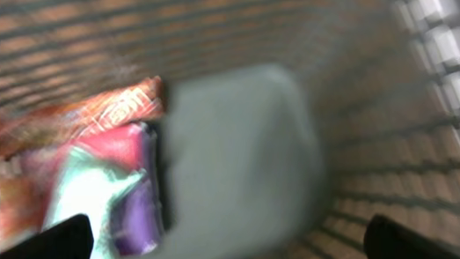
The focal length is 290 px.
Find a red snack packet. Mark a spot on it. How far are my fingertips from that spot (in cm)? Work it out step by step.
Where the fingertips would meet: pixel (225, 230), depth ≈ 9.5 cm
Red snack packet: pixel (54, 124), depth ≈ 30.7 cm
Forward = object depth - fingertip depth = 30.7 - 9.5 = 21.2 cm
Right of the fingertips ≈ -18.6 cm
Down from the fingertips ≈ -3.8 cm
Total distance = sqrt(forward^2 + right^2 + down^2) = sqrt(21.2^2 + (-18.6)^2 + (-3.8)^2) = 28.5 cm
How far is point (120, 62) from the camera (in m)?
0.264
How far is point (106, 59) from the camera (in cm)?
25.2
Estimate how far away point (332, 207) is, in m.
0.371
